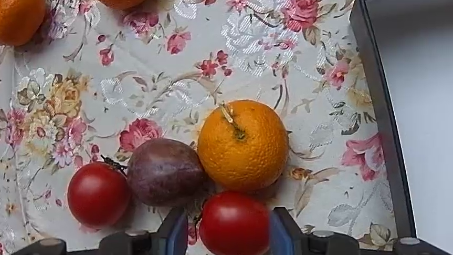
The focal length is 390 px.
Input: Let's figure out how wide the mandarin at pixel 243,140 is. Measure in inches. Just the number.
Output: 1.6
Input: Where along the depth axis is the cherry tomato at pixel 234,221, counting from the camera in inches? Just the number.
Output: 6.8
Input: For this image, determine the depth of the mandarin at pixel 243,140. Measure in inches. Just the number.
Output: 6.7
